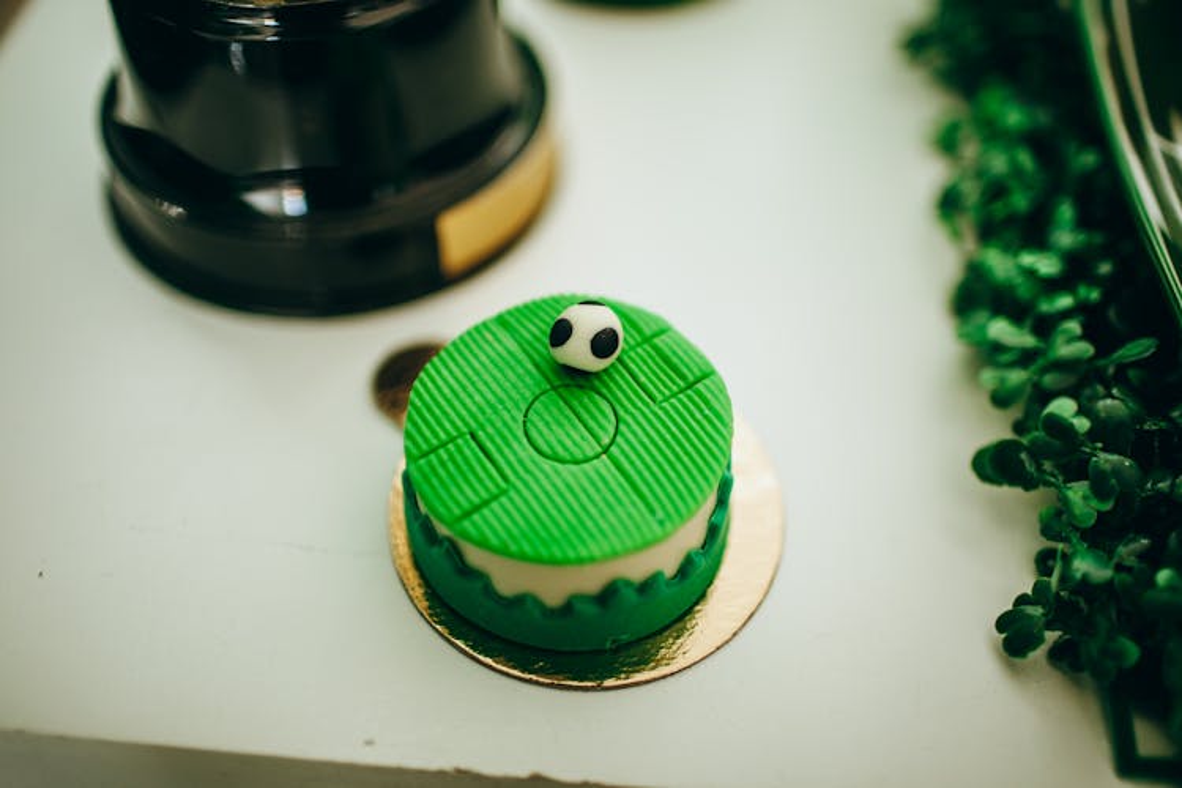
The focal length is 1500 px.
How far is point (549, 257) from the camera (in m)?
0.379
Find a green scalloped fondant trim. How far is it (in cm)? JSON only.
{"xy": [579, 610], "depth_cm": 29.0}
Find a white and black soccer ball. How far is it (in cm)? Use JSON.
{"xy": [587, 336], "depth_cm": 29.6}
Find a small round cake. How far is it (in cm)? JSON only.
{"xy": [568, 475], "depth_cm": 28.7}
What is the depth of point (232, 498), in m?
0.330
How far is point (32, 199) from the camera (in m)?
0.386
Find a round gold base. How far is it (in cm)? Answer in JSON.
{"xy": [661, 645], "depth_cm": 30.7}
